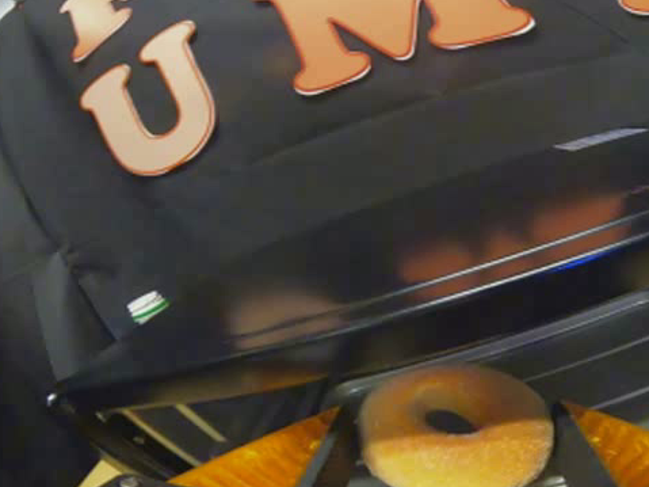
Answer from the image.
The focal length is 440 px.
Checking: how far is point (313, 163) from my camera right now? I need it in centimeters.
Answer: 62.9 centimeters
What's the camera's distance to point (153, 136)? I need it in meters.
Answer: 0.682 meters
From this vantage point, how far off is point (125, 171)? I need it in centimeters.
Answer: 71.9 centimeters
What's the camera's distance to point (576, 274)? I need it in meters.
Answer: 0.079 meters
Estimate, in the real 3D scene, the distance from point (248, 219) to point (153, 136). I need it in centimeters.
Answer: 23.3 centimeters
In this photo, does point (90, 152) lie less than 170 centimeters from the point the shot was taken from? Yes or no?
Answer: yes
